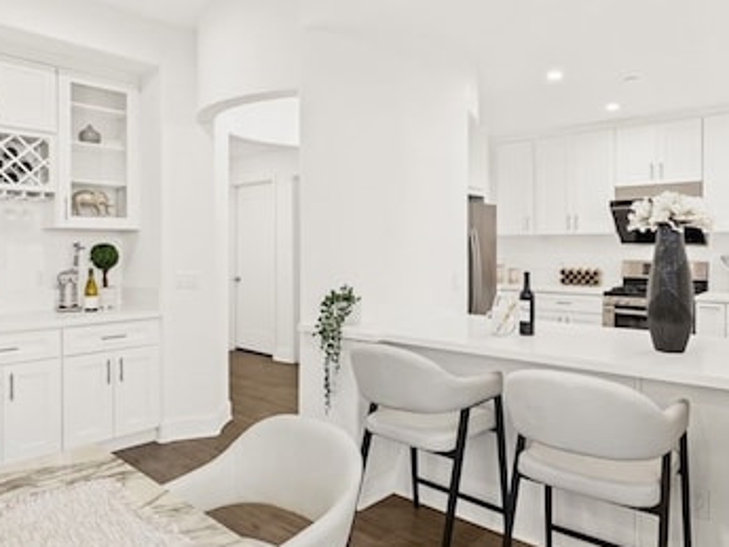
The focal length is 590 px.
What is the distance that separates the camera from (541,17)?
9.33 ft

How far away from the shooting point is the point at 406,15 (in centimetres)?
285

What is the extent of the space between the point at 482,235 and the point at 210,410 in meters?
2.60

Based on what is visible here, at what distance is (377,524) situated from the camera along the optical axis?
2728mm

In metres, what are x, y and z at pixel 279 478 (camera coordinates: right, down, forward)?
(-0.23, 0.56, 1.64)

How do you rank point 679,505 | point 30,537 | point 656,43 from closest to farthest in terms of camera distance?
point 30,537 → point 679,505 → point 656,43

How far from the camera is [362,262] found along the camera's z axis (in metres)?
3.18

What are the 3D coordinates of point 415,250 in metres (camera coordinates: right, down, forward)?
(0.30, -0.14, 3.45)

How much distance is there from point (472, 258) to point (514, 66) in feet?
5.18

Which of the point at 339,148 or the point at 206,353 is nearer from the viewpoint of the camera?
the point at 339,148

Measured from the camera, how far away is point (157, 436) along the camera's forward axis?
3.95 meters

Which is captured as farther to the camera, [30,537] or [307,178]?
[307,178]

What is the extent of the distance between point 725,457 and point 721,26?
89.6 inches

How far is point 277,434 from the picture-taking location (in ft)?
5.49

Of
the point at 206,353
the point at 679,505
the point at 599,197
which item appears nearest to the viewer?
the point at 679,505

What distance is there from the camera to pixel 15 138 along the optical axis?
351 cm

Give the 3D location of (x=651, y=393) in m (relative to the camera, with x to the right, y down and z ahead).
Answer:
(1.05, 0.43, 2.13)

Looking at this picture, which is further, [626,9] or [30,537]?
[626,9]

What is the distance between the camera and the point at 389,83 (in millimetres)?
3305

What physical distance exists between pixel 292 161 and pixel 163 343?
123 inches

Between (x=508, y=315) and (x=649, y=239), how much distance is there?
3.28 m

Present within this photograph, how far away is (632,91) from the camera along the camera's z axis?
4.35m

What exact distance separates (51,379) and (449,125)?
9.13 feet
